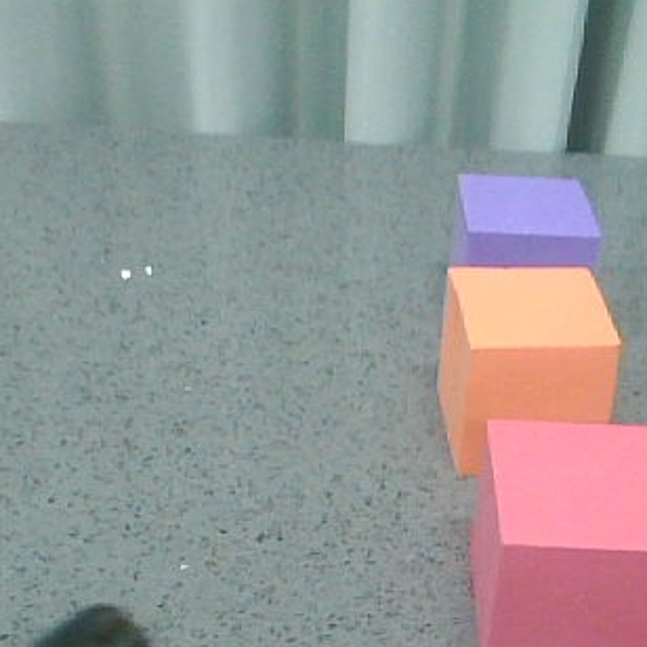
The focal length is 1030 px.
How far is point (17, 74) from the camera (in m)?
0.63
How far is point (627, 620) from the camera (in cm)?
31.7
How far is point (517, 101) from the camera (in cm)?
67.2
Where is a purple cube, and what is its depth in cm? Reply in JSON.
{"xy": [517, 221], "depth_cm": 46.5}
